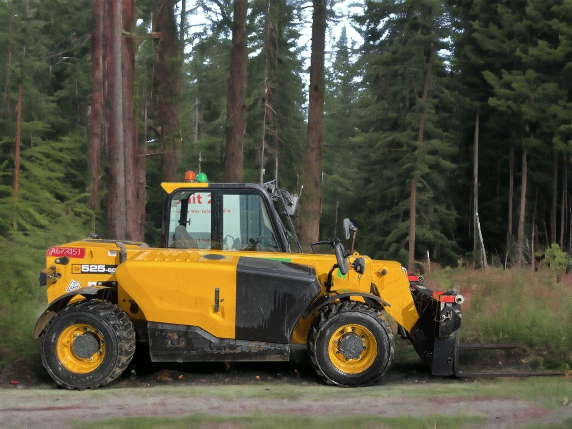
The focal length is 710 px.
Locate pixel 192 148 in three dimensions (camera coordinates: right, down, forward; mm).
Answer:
(-4757, -3324, 35906)

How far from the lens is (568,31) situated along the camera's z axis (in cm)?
2803

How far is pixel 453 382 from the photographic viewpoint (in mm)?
7973

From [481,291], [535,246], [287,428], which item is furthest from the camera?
[535,246]

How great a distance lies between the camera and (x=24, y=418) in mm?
6242

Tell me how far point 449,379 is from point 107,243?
14.3 feet

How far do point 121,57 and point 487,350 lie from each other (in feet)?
38.0

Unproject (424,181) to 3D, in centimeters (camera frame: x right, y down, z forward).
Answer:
(644, -155, 3309)

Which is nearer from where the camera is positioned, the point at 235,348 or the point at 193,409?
the point at 193,409

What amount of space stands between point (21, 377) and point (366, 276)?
13.8 ft

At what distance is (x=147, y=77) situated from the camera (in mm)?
27328

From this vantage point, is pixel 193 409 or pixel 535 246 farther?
pixel 535 246

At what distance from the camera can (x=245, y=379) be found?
831 cm

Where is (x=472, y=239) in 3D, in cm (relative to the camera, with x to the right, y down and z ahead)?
(952, 127, 3612)

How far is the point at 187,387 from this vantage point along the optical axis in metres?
7.70

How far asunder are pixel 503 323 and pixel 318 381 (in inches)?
128

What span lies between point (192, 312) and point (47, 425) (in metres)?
2.07

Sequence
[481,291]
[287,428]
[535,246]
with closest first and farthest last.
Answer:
1. [287,428]
2. [481,291]
3. [535,246]

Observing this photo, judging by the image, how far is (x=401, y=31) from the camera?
114 feet

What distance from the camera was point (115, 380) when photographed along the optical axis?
812cm

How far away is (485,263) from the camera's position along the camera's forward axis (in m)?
26.1

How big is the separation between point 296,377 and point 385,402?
1741 millimetres

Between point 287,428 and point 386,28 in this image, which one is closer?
point 287,428
